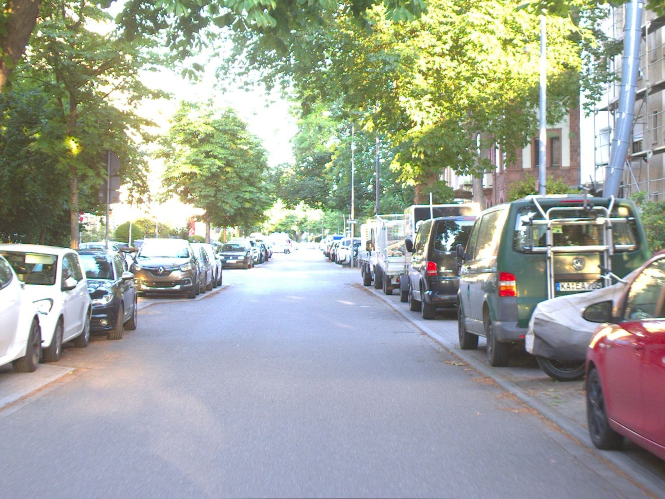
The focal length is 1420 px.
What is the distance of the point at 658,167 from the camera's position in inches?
1938

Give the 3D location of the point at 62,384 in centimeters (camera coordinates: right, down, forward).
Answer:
(-291, 144, 1540)

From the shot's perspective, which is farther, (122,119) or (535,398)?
(122,119)

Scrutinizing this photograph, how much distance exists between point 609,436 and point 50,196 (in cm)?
3214

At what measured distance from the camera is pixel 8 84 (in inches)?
830

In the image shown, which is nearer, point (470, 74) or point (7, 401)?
point (7, 401)

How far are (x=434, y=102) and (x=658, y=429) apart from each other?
33.7m

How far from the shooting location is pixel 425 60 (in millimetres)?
37574

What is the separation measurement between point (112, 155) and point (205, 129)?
43661 mm

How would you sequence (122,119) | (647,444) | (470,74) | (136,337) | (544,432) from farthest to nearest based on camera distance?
(470,74), (122,119), (136,337), (544,432), (647,444)

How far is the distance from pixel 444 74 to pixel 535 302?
82.6ft

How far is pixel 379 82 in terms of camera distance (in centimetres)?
4002

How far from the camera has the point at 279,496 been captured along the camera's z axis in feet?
27.1

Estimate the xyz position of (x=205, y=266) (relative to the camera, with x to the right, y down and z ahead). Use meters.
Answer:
(-3.36, 0.45, 37.60)

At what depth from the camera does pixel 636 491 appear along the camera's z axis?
8.47m

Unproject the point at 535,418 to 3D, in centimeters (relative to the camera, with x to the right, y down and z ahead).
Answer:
(172, 143, 1210)

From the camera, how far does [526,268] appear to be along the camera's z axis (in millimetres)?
16003

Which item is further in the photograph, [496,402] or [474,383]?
[474,383]

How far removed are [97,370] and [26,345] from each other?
1.33 m

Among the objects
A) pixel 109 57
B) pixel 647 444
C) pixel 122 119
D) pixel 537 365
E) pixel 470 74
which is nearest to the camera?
pixel 647 444

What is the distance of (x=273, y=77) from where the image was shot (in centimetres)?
4060

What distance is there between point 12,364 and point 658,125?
37715mm

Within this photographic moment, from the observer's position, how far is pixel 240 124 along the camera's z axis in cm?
7889
